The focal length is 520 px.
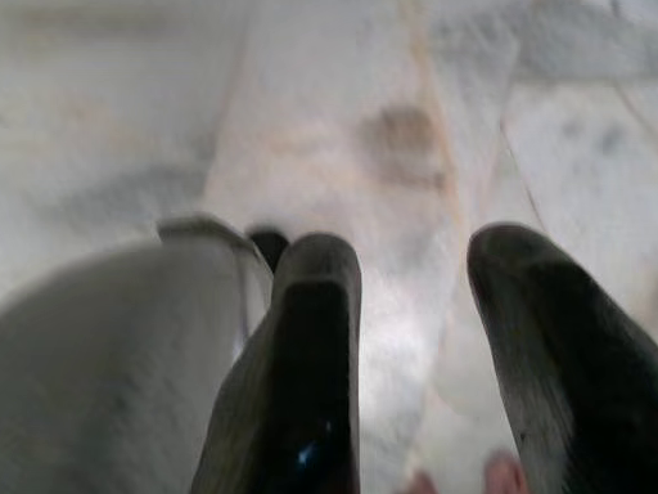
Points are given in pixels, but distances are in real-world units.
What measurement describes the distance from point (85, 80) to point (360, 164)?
0.336 meters

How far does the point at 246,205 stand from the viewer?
0.625m

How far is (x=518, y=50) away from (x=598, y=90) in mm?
113

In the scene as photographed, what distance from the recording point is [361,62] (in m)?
0.609

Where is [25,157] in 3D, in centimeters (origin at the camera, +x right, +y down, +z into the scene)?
(-35.7, -10.6, 62.6)

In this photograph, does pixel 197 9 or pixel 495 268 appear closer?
pixel 495 268

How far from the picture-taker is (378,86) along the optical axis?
0.612 m

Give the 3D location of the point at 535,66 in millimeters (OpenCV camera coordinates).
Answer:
(253, -221, 615)

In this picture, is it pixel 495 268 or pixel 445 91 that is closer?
pixel 495 268

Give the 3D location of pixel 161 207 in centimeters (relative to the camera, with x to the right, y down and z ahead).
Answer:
(-19.9, -4.7, 62.8)

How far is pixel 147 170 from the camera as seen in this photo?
2.045ft

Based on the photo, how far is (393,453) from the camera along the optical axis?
2.137 feet

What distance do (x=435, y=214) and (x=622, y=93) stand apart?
0.281m

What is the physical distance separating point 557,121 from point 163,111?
0.475m

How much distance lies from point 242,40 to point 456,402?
1.668ft

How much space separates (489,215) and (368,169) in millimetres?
159

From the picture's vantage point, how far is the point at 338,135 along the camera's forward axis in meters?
0.617

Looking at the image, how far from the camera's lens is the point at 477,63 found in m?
0.613

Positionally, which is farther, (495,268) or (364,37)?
(364,37)

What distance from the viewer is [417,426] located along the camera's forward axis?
0.648 metres

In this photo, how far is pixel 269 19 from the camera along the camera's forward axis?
60.2cm
